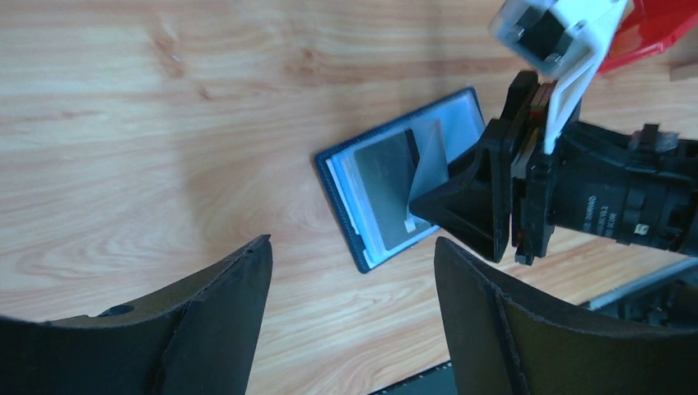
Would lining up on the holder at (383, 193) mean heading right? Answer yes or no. Yes.
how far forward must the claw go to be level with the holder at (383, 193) 0.099 m.
